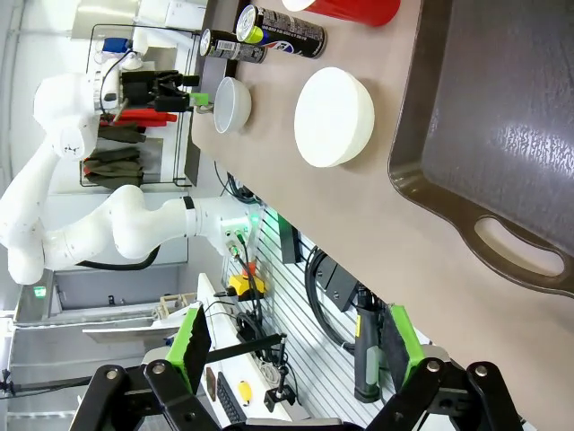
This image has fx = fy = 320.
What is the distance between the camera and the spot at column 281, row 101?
517 mm.

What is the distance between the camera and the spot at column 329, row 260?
632 mm.

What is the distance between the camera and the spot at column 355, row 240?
381 mm.

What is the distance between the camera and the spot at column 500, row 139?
218 mm.

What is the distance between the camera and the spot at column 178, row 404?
74 mm.

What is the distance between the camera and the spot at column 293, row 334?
784 mm.

